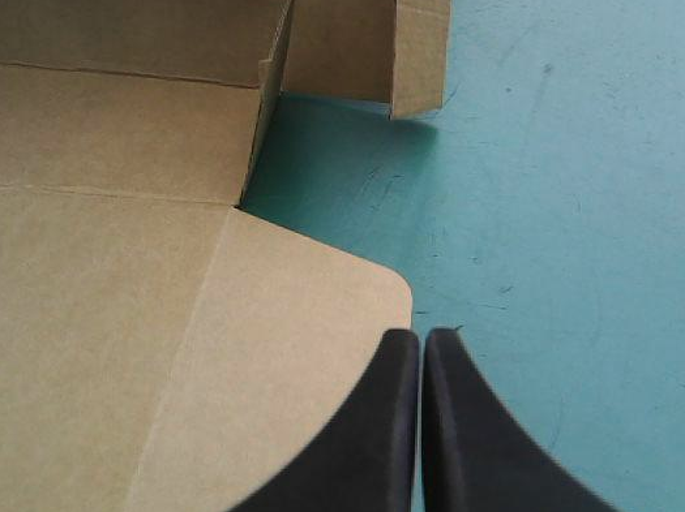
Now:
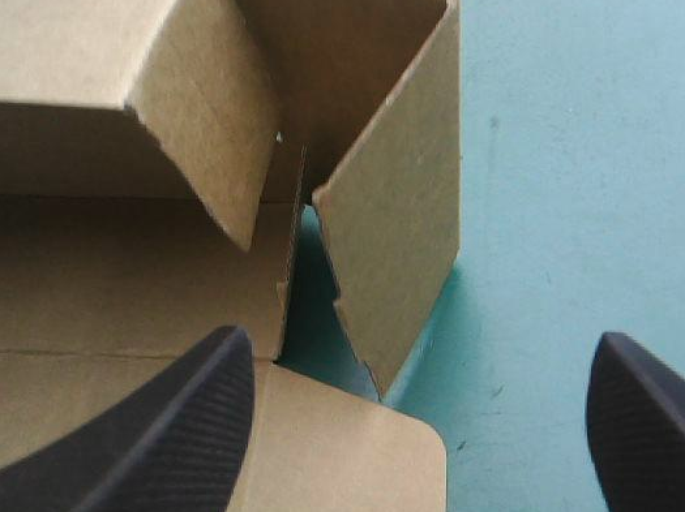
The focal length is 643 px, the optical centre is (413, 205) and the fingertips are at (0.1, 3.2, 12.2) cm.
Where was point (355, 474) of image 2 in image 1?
[314, 307]
